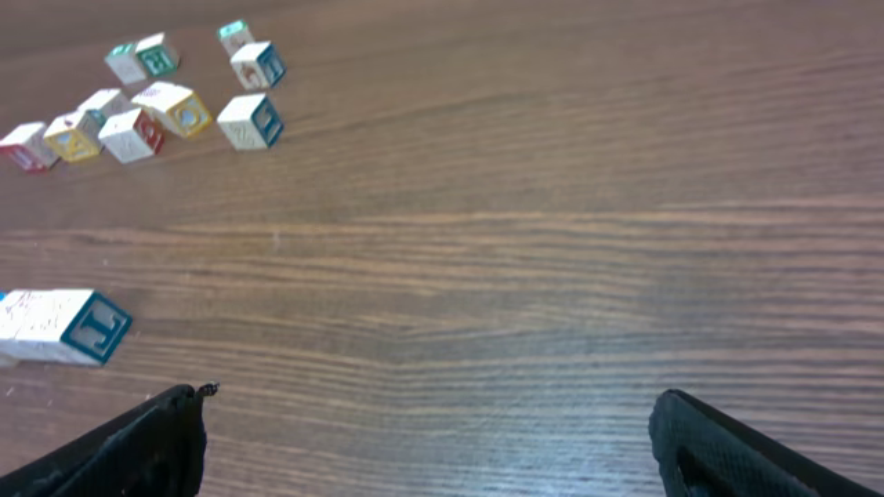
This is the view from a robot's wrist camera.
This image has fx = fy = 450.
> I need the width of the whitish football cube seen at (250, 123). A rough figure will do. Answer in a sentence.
The span of the whitish football cube seen at (250, 123) from edge to edge is 4 cm.
